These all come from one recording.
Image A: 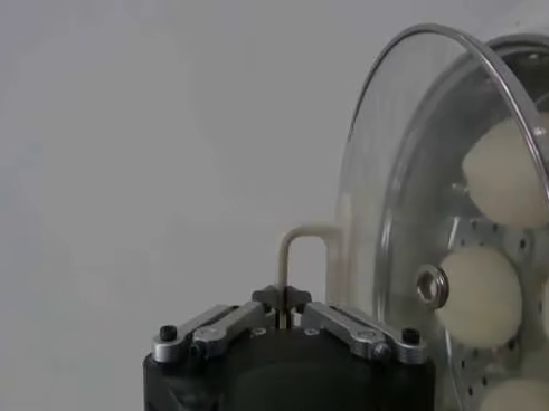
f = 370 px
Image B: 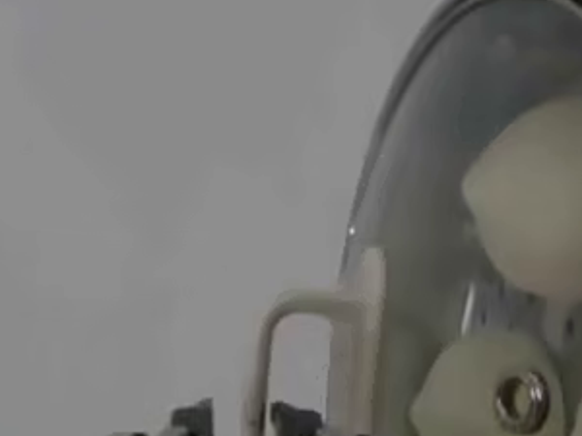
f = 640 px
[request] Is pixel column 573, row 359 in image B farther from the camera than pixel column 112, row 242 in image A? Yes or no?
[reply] No
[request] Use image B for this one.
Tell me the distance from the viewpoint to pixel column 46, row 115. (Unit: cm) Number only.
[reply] 48.6
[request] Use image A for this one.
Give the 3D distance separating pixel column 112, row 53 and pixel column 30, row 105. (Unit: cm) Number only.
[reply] 13.6
